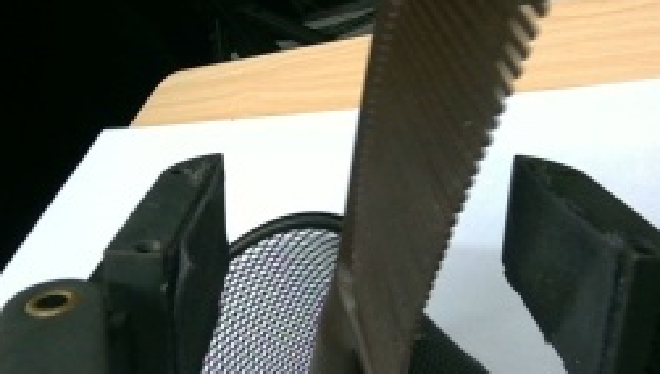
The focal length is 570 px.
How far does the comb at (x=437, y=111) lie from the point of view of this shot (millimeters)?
Around 87 millimeters.

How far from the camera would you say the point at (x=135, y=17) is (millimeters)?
Roughly 1412 millimeters from the viewpoint.

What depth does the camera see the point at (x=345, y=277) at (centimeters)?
The depth is 13.8 centimeters.

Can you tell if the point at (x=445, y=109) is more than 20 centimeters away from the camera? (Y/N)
N

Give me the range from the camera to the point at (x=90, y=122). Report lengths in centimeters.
It's roughly 132.3 centimeters from the lens.

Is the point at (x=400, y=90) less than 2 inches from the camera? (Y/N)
N

